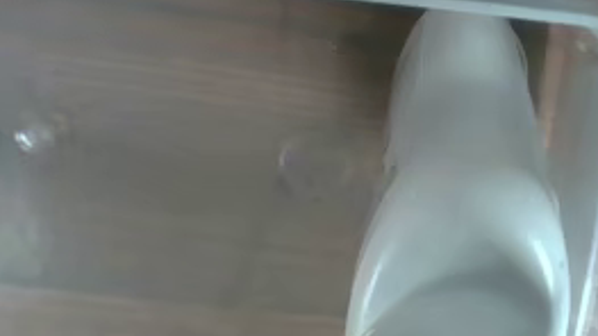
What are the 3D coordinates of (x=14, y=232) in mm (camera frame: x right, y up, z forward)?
(-89, -21, 250)

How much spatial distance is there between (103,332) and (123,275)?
0.024 meters

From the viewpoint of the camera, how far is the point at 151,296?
0.819ft

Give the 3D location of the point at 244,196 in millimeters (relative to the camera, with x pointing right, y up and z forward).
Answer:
(-16, -9, 231)

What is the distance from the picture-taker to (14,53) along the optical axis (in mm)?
228

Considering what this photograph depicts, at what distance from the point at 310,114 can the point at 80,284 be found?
0.321 ft

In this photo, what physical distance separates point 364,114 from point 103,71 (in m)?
0.077

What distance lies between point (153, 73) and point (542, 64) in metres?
0.111

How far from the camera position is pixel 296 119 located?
0.219m

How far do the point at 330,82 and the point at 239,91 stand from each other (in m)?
0.027

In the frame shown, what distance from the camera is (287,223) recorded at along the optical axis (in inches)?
9.11

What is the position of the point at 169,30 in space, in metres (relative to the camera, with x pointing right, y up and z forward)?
(-0.035, 0.039, 0.217)

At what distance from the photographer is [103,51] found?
223 millimetres

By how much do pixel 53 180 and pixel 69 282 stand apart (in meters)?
0.036

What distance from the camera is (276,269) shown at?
238mm

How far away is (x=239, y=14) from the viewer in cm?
21.1

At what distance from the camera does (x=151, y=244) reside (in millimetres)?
243

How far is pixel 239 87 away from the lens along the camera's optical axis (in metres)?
0.219
